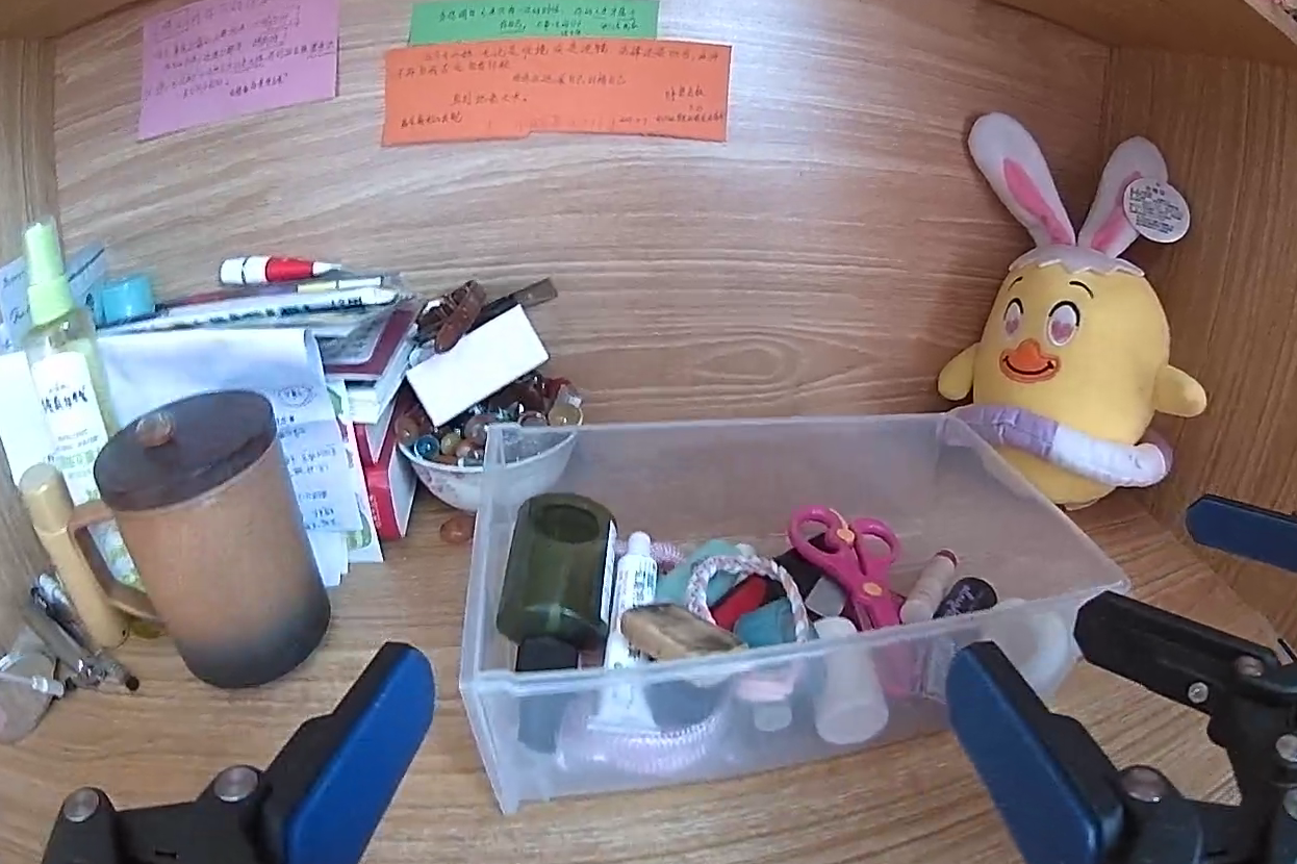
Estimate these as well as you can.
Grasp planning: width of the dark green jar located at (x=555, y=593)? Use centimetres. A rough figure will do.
Approx. 4 centimetres.
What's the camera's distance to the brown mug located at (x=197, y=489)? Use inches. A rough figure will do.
Approx. 7 inches.
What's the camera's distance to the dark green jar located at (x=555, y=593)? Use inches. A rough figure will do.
Approx. 9 inches.
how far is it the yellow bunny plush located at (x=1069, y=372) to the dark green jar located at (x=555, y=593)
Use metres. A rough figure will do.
Approx. 0.33 metres.
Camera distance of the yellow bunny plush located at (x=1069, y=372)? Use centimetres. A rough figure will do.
Approx. 35 centimetres.
